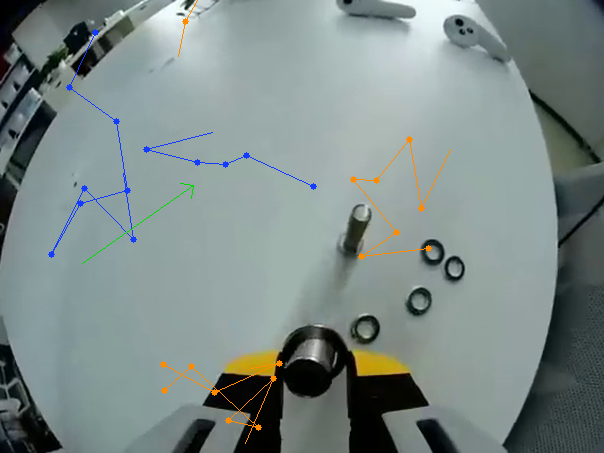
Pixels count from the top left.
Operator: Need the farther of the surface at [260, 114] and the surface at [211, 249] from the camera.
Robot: The surface at [260, 114].
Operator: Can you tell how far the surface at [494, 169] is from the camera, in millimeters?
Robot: Approx. 168 millimetres.
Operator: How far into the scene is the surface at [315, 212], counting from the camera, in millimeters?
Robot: Approx. 171 millimetres.
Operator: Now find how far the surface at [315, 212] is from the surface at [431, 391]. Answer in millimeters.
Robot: Approx. 158 millimetres.
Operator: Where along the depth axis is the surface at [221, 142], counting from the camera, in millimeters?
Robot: Approx. 203 millimetres.
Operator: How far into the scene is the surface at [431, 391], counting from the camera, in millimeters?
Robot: Approx. 120 millimetres.
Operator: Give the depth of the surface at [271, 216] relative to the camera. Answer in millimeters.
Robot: Approx. 174 millimetres.
